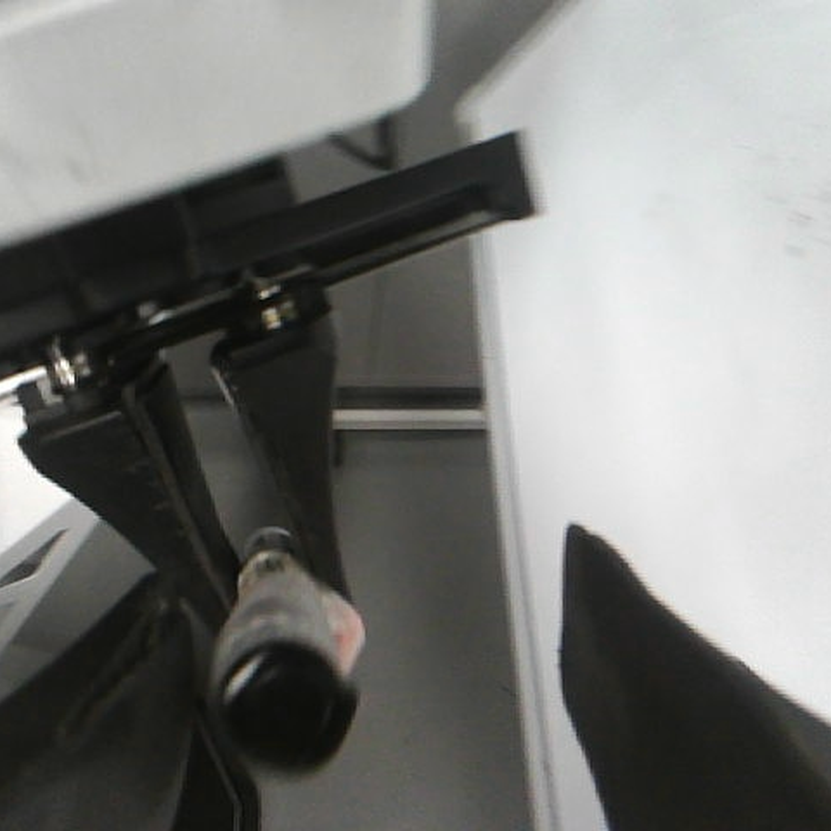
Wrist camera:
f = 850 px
Question: Measure the sideways offset of the board seen at (717, 260) from the jaws. Give it in centimetres. Leave out the unit. Count right as positive.
Answer: 18.9

Question: What three-part shift, in the hand's frame, reaches the white box seen at (77, 104) in centimetres? Leave out the unit. Positive means right and up and forward.
Answer: -3.4, 6.8, -0.1

Question: How far does the hand need to go straight ahead to be even with the board seen at (717, 260) in centimetres? Leave out the unit.
Answer: 37.4

